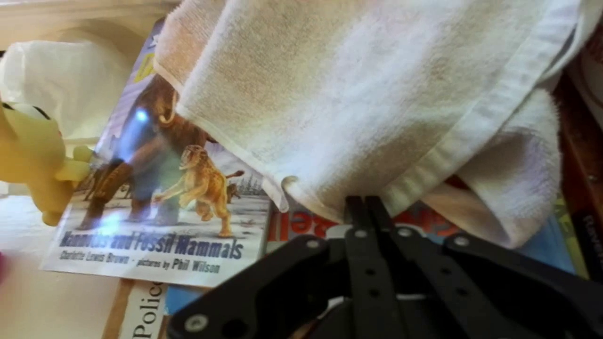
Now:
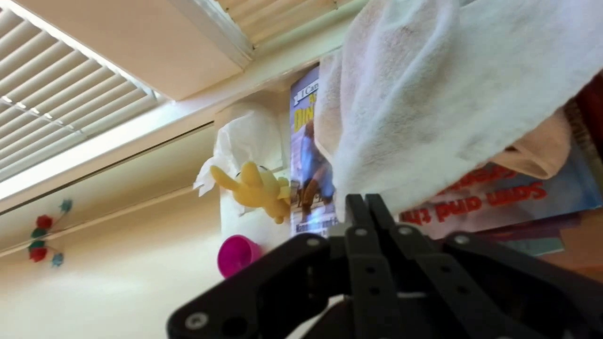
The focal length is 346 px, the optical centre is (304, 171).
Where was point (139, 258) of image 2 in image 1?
out of view
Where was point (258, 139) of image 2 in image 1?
[82, 85]
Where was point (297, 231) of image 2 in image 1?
[61, 244]
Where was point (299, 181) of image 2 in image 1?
[106, 158]
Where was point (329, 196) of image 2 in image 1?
[147, 193]
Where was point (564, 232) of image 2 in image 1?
out of view
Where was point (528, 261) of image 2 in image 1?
on the gripper
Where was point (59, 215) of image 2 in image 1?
out of view
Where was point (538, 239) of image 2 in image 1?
out of view
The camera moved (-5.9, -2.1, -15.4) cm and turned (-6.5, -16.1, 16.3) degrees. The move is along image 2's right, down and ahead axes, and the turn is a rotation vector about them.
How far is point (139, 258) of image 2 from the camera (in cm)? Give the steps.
Match in image 1: out of view, so can't triangulate
Depth ≈ 87.7 cm
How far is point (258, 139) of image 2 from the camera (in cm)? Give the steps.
Match in image 1: (82, 85)
Lens distortion: small
Without the rotation = (82, 85) rotated by (6.5, 16.1, -16.3) degrees = (179, 103)
Disparity in x = 179 - 258 = -79 px
Pixels from centre = 179 - 304 = -125 px
Depth = (focal length × move right - pixels from centre × move ahead) / disparity = (346 × (-5.9) - (-125) × (-15.4)) / (-79) = (-2041.4 - 1925) / (-79) = -3966.4 / (-79) = 50.2 cm
